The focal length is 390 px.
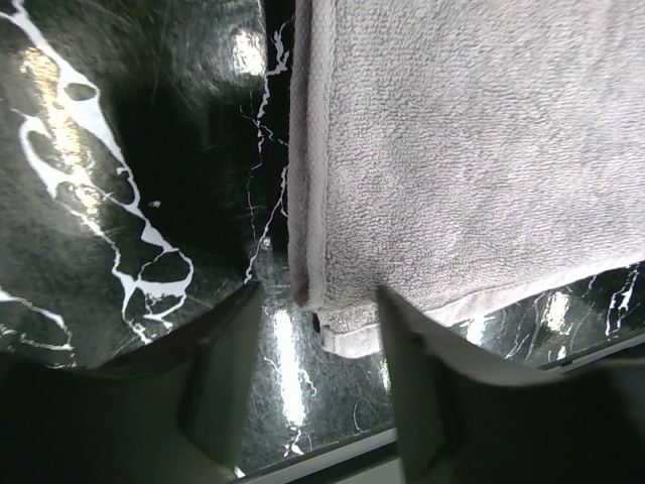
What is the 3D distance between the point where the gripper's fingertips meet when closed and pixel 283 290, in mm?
20

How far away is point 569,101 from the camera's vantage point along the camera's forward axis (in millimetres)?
140

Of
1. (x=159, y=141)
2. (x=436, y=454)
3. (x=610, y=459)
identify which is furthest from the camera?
(x=159, y=141)

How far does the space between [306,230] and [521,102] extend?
0.086 meters

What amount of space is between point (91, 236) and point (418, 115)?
11.1 cm

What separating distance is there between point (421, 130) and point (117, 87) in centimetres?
9.1

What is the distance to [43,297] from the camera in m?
0.130

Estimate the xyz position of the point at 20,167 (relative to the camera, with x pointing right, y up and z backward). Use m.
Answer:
(-0.086, 0.022, -0.111)

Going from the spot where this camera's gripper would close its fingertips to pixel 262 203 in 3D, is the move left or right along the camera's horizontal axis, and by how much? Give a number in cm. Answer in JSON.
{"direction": "left", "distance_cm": 2.0}

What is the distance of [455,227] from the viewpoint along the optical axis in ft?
0.481

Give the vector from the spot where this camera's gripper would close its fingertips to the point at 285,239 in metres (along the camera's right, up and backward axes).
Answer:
(-0.013, 0.022, -0.003)

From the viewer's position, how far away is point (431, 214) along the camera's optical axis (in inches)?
5.52

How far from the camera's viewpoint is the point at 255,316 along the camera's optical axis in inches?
5.24

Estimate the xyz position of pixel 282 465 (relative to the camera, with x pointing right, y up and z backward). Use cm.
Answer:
(-2.3, -12.4, -22.0)

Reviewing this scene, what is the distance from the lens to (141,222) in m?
0.130

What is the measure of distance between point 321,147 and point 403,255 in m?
0.053

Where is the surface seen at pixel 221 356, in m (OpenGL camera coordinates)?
(-0.024, -0.025, -0.090)

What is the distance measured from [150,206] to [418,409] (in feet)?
0.333

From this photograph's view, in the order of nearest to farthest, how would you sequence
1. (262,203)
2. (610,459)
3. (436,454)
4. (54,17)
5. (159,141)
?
(610,459) → (436,454) → (54,17) → (159,141) → (262,203)

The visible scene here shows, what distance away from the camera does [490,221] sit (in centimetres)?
15.1

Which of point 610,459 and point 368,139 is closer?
point 610,459

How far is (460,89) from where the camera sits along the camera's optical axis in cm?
12.3

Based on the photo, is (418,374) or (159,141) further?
(159,141)

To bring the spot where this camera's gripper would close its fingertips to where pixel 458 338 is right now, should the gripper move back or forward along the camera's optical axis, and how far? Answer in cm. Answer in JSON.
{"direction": "back", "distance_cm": 5.6}

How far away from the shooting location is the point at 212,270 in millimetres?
147

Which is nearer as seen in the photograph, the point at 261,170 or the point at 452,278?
the point at 261,170

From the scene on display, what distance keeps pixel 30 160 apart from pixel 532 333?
266 mm
